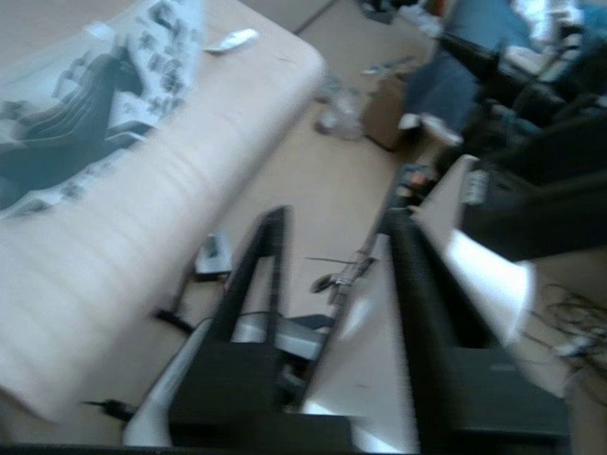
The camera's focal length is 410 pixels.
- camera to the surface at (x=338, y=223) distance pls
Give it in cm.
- approximately 147.6 cm
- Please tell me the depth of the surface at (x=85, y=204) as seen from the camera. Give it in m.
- approximately 0.252 m
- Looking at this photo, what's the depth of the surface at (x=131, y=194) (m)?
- approximately 0.270 m
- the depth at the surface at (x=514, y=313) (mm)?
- approximately 243 mm
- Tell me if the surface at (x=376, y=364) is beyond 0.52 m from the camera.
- no
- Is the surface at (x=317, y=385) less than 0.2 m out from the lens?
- no
